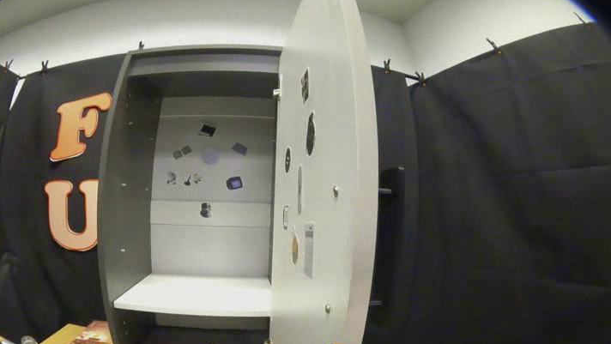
The spot at pixel (401, 75) or the spot at pixel (173, 128), which one's closer? Format: JSON Answer: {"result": "spot at pixel (173, 128)"}
The spot at pixel (319, 157) or the spot at pixel (86, 215), which one's closer? Format: JSON Answer: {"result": "spot at pixel (319, 157)"}
The spot at pixel (61, 229) or the spot at pixel (434, 161), which one's closer? Format: JSON Answer: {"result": "spot at pixel (61, 229)"}
Depth reading at the spot at pixel (365, 264)? Give it in centimeters. Format: JSON Answer: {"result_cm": 15.6}
Can you estimate how far the spot at pixel (434, 161) is from the spot at pixel (319, 157)? Give it in centimeters. Format: JSON Answer: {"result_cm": 114.9}
If you stretched a string from the spot at pixel (86, 215) straight to the spot at pixel (365, 264), how long would it be? Give it in centimeters. Format: JSON Answer: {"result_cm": 105.3}
